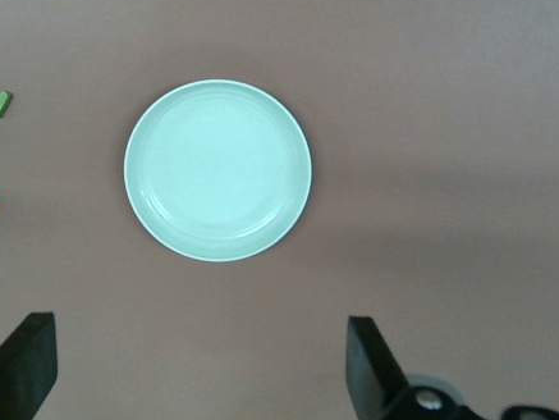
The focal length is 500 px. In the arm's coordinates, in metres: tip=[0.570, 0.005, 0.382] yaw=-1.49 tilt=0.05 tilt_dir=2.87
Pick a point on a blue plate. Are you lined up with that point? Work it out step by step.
Blue plate: pixel (216, 158)
Where the gripper would land: (231, 143)
Offset right in the image ~ -0.016 m
Offset up in the image ~ -0.016 m
Image right, in the arm's axes = (cos(yaw), sin(yaw)) = (cos(-1.49), sin(-1.49)) = (0.081, -0.997)
Image up, in the arm's axes = (-sin(yaw), cos(yaw)) = (0.997, 0.081)
Move = offset right * image right + offset up * image up = -0.016 * (0.081, -0.997) + (-0.016) * (0.997, 0.081) = (-0.017, 0.015) m
Goal = tip + move = (0.570, 0.005) + (-0.017, 0.015) = (0.553, 0.020) m
Distance to move = sqrt((-0.017)**2 + 0.015**2) = 0.023 m
Lined up (within 0.02 m)? 0.023 >= 0.02, so no
